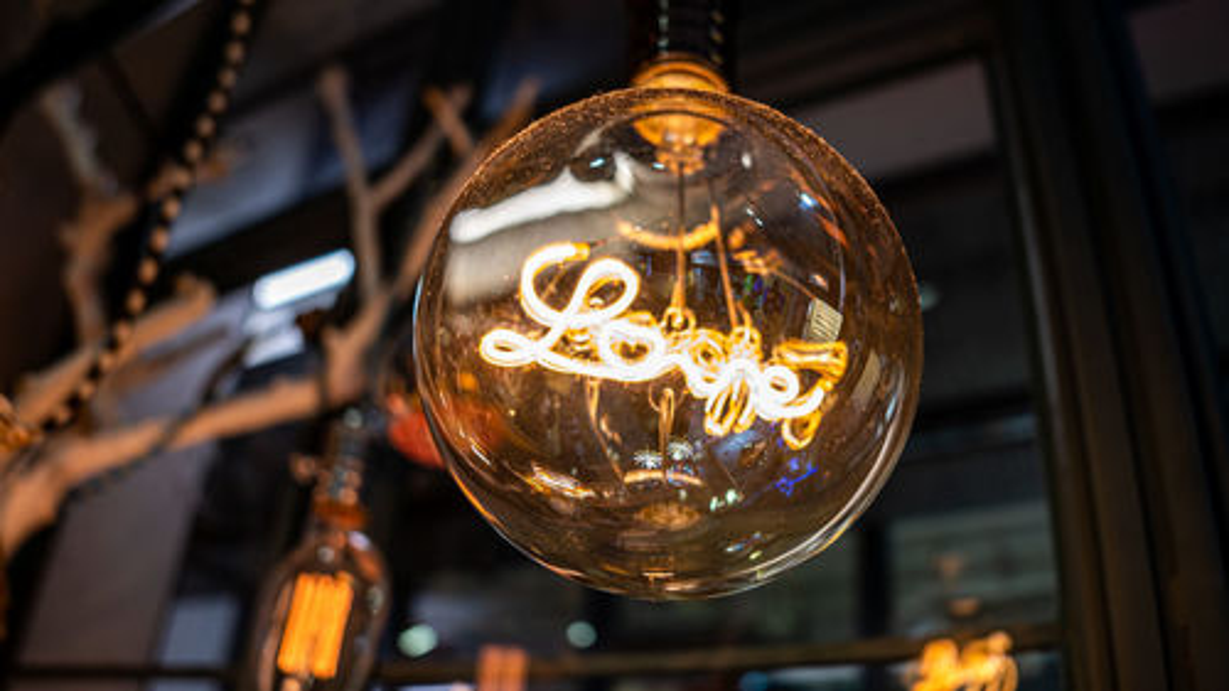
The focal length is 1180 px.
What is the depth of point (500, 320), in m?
0.32
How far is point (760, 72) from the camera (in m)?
0.80
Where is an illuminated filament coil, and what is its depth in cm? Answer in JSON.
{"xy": [667, 347], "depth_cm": 32.2}
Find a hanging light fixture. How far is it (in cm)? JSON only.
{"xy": [325, 588], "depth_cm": 53.8}
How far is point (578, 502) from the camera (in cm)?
31.0
